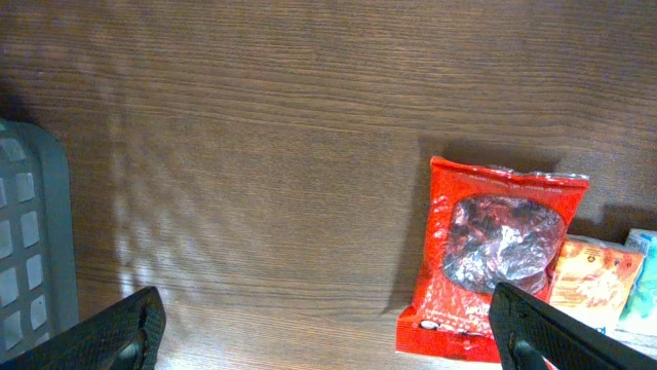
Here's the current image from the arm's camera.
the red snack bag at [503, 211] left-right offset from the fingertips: right by 0.127m
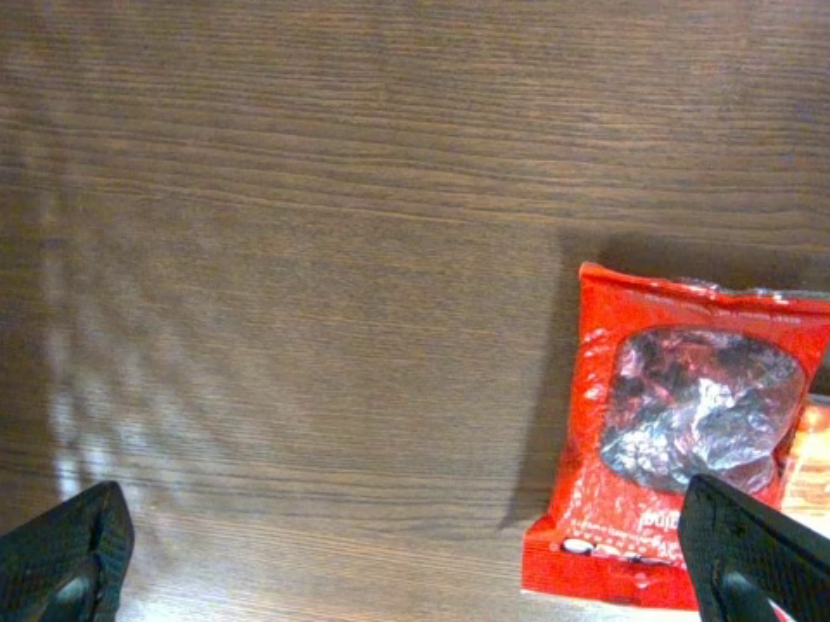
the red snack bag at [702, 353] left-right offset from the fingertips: right by 0.127m
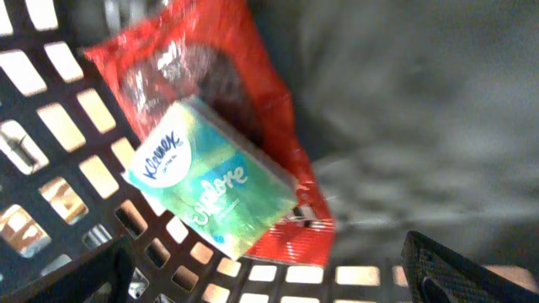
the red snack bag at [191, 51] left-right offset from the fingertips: left by 0.040m
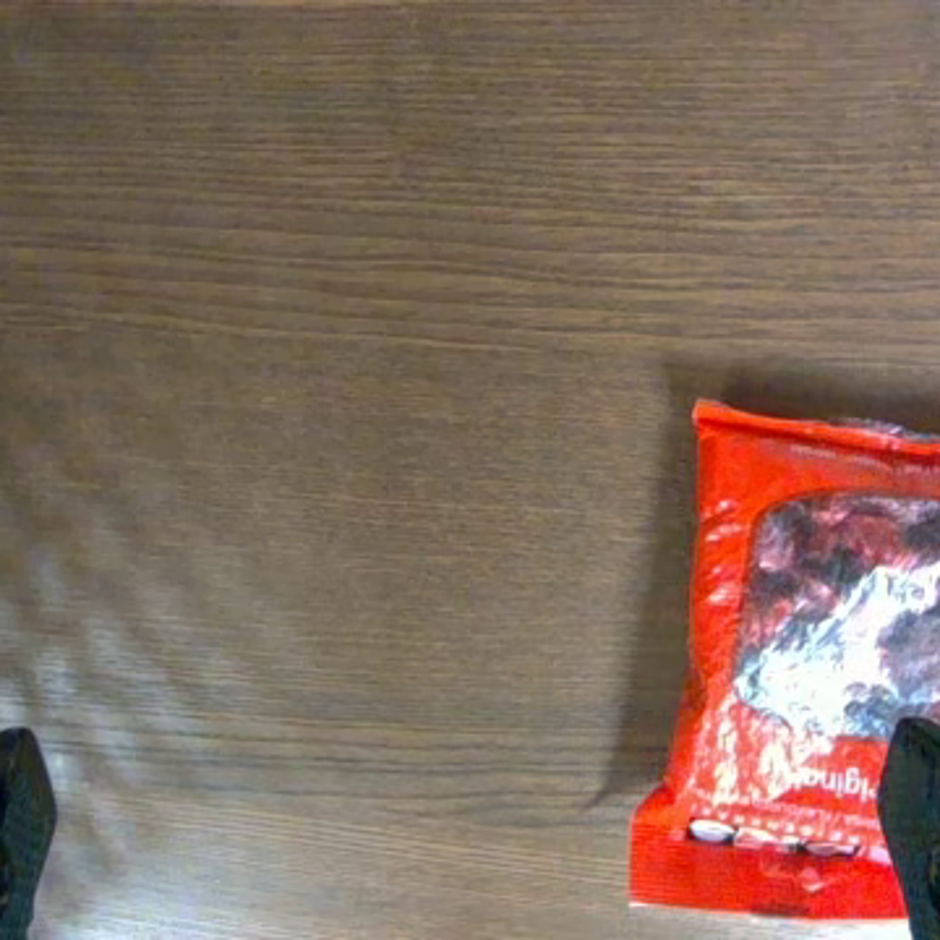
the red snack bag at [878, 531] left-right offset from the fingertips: right by 0.117m
